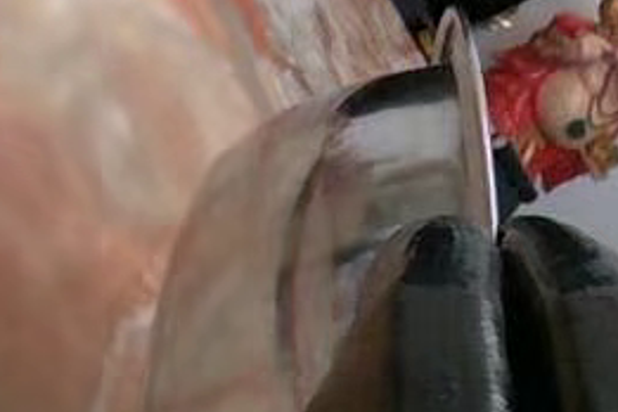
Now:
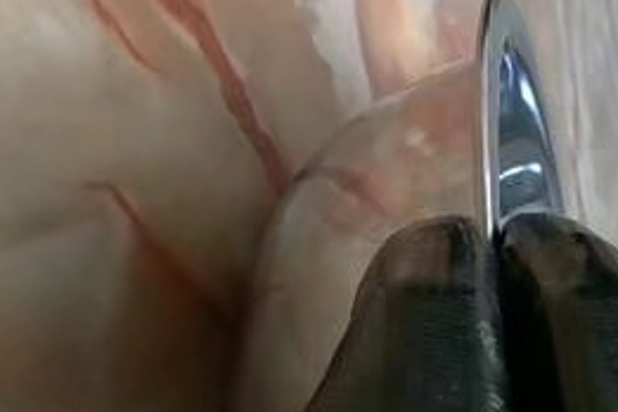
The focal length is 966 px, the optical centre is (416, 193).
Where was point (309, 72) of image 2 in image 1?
out of view
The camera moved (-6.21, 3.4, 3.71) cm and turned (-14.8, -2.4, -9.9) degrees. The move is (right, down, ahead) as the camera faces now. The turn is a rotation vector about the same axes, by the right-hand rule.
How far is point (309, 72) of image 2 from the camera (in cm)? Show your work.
In image 1: out of view, so can't triangulate
Depth ≈ 19.8 cm
